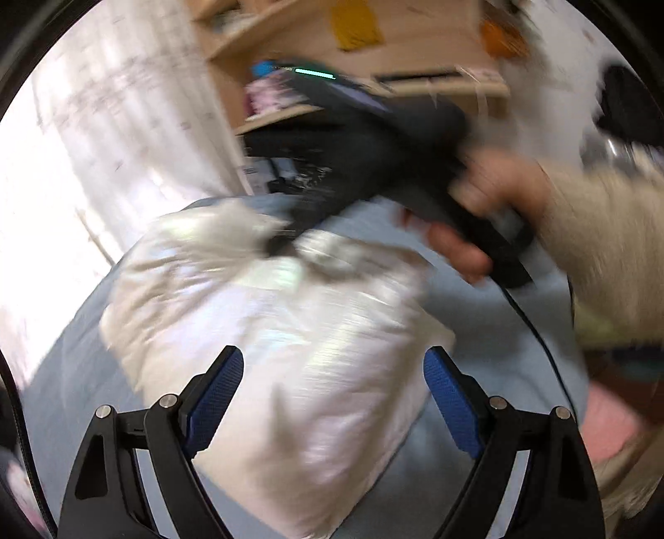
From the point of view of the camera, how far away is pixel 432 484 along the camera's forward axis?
0.156 meters

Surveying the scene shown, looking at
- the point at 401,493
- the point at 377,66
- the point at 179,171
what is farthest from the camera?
the point at 179,171

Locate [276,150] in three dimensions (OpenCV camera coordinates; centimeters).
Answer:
(-23.6, -57.8, 100.7)

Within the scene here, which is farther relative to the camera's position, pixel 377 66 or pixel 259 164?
pixel 259 164

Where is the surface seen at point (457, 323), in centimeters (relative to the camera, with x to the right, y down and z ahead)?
(16.8, 5.6, 30.6)

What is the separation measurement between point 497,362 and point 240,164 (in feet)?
4.667

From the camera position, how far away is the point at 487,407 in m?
0.065

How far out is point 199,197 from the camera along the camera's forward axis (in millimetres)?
1163

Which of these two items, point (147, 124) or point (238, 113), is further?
point (238, 113)

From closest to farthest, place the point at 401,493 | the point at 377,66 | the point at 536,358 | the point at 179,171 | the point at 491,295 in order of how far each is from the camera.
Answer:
the point at 401,493
the point at 536,358
the point at 491,295
the point at 377,66
the point at 179,171

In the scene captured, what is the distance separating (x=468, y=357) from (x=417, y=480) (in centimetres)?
16.0

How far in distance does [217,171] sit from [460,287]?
4.003ft

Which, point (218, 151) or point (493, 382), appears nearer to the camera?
point (493, 382)

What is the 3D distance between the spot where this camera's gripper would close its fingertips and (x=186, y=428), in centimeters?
8.4

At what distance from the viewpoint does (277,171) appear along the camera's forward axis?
1.141m

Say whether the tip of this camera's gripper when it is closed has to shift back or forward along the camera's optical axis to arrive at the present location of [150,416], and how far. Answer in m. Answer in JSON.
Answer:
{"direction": "back", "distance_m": 0.074}

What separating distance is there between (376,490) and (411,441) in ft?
0.188

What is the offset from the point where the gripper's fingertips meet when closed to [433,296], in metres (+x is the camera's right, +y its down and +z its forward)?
(0.150, -0.013, 0.221)

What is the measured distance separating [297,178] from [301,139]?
0.201 meters

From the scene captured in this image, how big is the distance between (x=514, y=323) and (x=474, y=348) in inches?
2.92

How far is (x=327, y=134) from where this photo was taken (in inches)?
34.47

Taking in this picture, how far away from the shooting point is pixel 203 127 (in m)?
1.005

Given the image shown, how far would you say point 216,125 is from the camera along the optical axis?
1063 mm

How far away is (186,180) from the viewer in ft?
3.489

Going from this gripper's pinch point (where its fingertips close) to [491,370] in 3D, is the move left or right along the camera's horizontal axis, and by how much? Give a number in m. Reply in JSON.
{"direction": "right", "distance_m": 0.189}

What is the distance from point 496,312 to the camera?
297 millimetres

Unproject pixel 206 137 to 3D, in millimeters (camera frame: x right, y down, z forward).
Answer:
(-626, -732, 1037)
